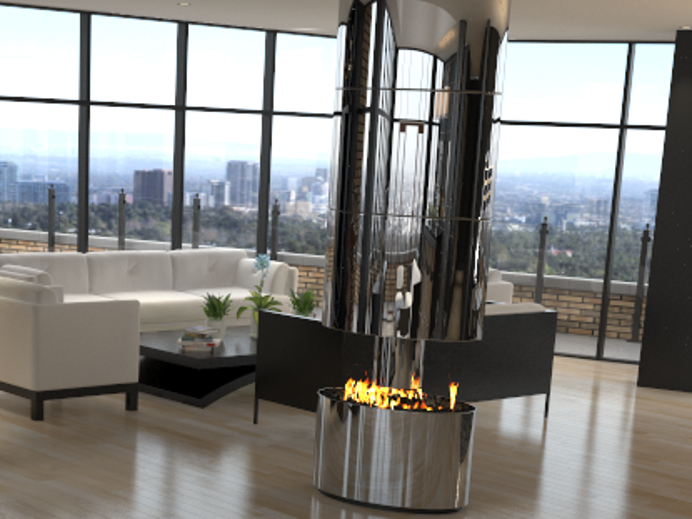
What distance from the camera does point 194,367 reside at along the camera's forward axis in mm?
10062

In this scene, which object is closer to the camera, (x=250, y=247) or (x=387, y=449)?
(x=387, y=449)

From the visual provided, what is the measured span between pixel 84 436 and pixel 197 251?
4.11 meters

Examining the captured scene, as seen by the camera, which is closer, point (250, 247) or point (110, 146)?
point (110, 146)

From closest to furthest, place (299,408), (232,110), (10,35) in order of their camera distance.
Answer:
1. (299,408)
2. (10,35)
3. (232,110)

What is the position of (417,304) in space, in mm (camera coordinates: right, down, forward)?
(352, 225, 7371)

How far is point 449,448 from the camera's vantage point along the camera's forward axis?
7445 millimetres

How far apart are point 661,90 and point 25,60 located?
5.36m

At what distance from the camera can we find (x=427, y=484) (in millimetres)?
7438

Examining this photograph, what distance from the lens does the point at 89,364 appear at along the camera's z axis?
9574mm

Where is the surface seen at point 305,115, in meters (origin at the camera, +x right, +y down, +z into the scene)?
(-0.38, -1.29, 13.94)

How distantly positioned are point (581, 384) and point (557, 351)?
5.48ft

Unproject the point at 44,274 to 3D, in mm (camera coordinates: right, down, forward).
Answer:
(-2263, 103, 11083)

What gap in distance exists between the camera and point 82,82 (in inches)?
484

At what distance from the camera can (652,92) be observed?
43.5 ft

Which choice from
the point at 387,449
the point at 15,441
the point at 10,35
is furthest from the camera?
the point at 10,35

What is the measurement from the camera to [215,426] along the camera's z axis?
9490 mm

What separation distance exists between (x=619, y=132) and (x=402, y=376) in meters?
6.32

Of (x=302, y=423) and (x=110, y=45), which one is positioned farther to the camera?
(x=110, y=45)

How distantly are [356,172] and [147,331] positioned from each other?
4670 mm

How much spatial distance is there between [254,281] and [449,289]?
5.66 m

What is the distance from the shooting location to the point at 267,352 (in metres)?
9.52

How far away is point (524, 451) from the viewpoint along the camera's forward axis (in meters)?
9.22
